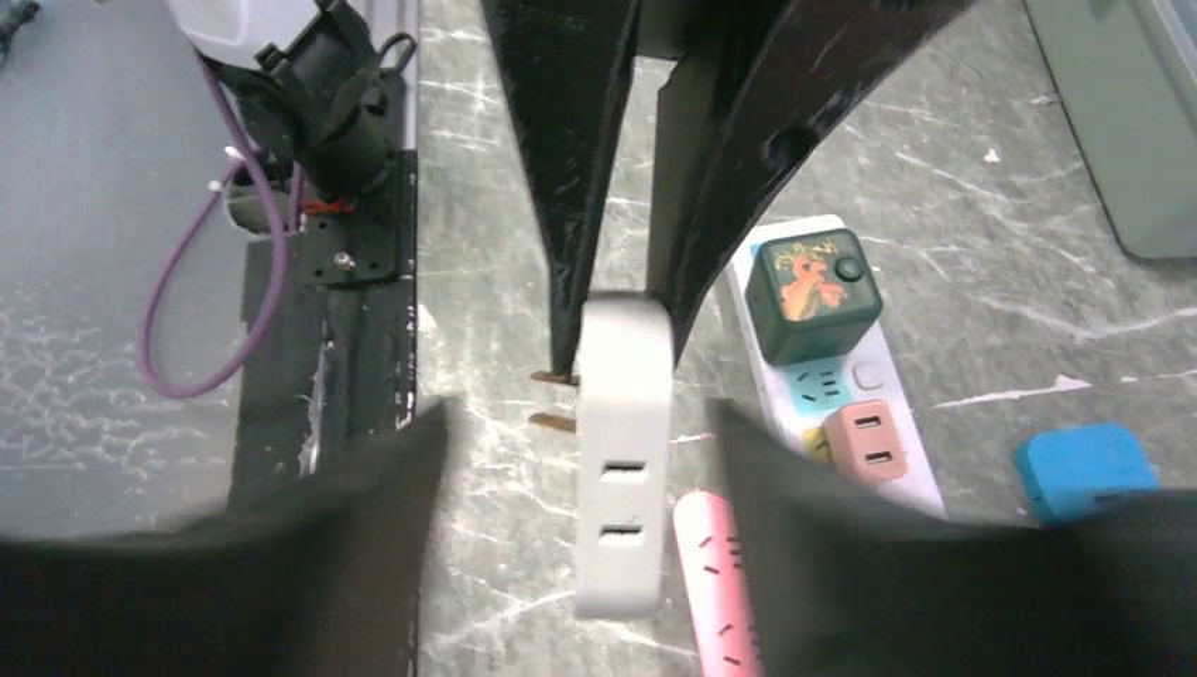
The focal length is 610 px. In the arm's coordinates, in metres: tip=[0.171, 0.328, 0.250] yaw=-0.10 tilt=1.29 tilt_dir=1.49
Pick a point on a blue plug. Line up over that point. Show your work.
Blue plug: pixel (1083, 466)
Where the gripper would land: (586, 412)
Error right in the picture ≈ 0.264 m
Error up in the picture ≈ 0.031 m (as if seen from straight overhead; perspective puts the point's pixel below the landing spot)
Picture right, in the arm's axes = (cos(yaw), sin(yaw)) = (cos(-0.10), sin(-0.10)) = (0.995, -0.100)
Picture up, in the arm's axes = (-sin(yaw), cos(yaw)) = (0.100, 0.995)
Move = error right × picture right + error up × picture up = 0.264 × (0.995, -0.100) + 0.031 × (0.100, 0.995) = (0.266, 0.004) m
New position = tip + move = (0.171, 0.328) + (0.266, 0.004) = (0.437, 0.332) m
Distance to move = √(0.266² + 0.004²) = 0.266 m
Lined up before moving (within 0.02 m)? 0.266 ≥ 0.02, so no
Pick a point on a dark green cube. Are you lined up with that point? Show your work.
Dark green cube: pixel (812, 292)
Where the gripper would land: (586, 412)
Error right in the picture ≈ 0.102 m
Error up in the picture ≈ 0.109 m
Picture right, in the arm's axes = (cos(yaw), sin(yaw)) = (cos(-0.10), sin(-0.10)) = (0.995, -0.100)
Picture up, in the arm's axes = (-sin(yaw), cos(yaw)) = (0.100, 0.995)
Move = error right × picture right + error up × picture up = 0.102 × (0.995, -0.100) + 0.109 × (0.100, 0.995) = (0.112, 0.098) m
New position = tip + move = (0.171, 0.328) + (0.112, 0.098) = (0.283, 0.426) m
Distance to move = √(0.112² + 0.098²) = 0.149 m
Lined up (within 0.02 m)? 0.149 ≥ 0.02, so no
